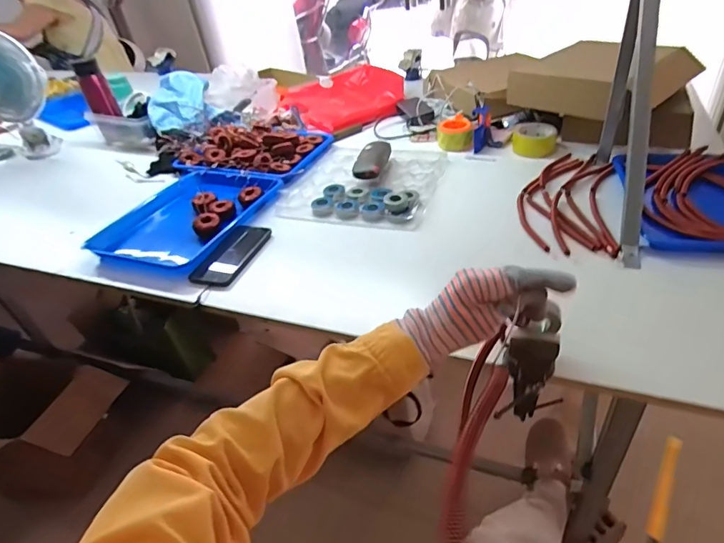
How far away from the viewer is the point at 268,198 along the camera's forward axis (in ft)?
3.14

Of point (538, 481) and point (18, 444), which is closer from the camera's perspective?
point (538, 481)

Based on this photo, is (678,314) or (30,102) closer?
(678,314)

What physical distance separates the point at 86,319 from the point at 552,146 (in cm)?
150.9

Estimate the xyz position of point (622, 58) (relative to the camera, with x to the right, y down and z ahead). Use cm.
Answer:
(47.4, -38.6, 77.4)

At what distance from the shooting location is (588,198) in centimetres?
81.6

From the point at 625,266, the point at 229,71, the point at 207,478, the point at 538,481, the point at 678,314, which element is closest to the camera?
the point at 207,478

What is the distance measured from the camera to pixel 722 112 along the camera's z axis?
2.16 m

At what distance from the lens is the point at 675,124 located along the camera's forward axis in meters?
0.89

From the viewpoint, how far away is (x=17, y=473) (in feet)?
3.90

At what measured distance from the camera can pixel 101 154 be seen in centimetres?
149.3

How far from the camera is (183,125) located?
1.26 m

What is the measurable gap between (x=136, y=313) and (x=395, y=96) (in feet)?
3.34

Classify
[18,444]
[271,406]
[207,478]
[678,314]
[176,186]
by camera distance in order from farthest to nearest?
[18,444] → [176,186] → [678,314] → [271,406] → [207,478]

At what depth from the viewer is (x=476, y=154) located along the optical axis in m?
1.04

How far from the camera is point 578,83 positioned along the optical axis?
3.460 ft

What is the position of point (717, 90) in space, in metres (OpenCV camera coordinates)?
(1.821, -0.927, 2.133)

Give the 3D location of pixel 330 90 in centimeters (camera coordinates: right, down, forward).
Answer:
(-9.3, -57.2, 143.7)

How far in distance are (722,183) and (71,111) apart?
1962 millimetres

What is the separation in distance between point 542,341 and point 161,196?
88.3 centimetres

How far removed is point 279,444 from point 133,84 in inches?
60.29

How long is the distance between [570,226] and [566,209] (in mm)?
66

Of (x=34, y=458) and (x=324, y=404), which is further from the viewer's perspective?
(x=34, y=458)
